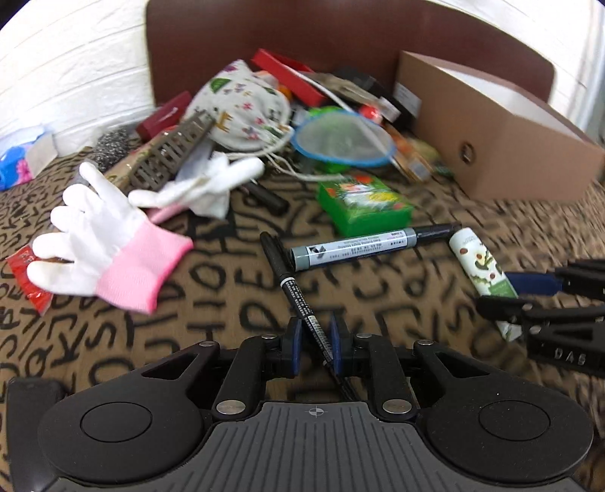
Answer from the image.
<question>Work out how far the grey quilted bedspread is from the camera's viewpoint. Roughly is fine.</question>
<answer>can't see any grey quilted bedspread</answer>
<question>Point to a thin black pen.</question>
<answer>x=293, y=288</answer>
